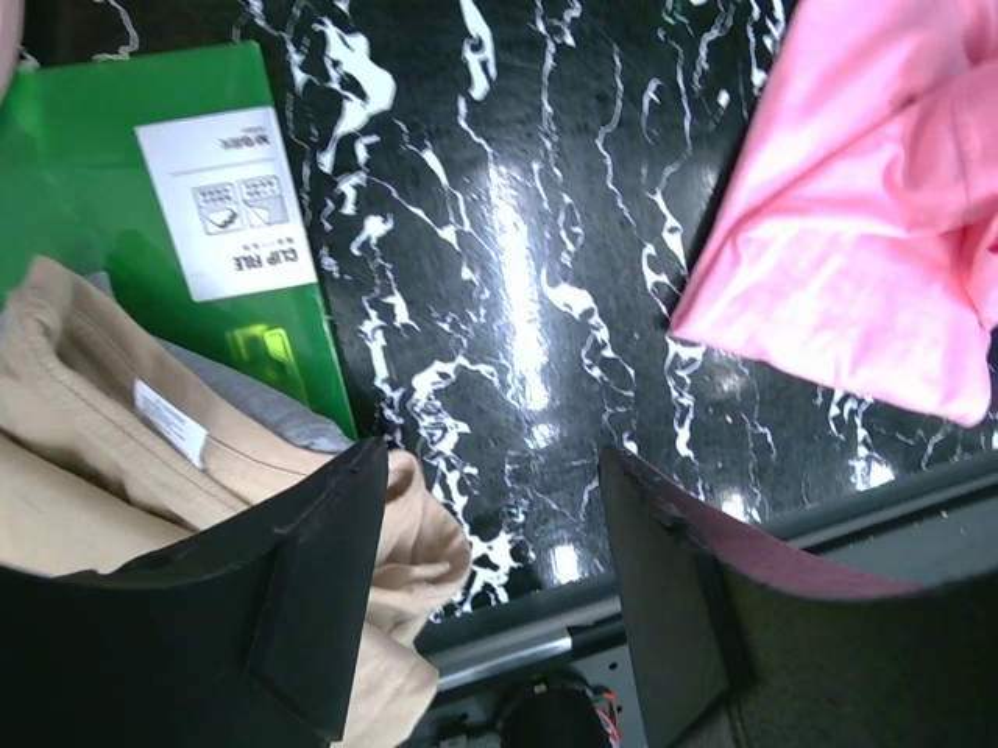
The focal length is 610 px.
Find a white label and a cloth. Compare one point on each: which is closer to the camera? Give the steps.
White label: pixel (220, 172), depth ≈ 24.1 cm
Cloth: pixel (847, 268), depth ≈ 33.2 cm
Compare the depths: 24.1 < 33.2
Answer: white label
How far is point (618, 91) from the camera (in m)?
0.282
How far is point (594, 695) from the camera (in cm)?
40.5
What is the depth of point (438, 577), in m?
0.301
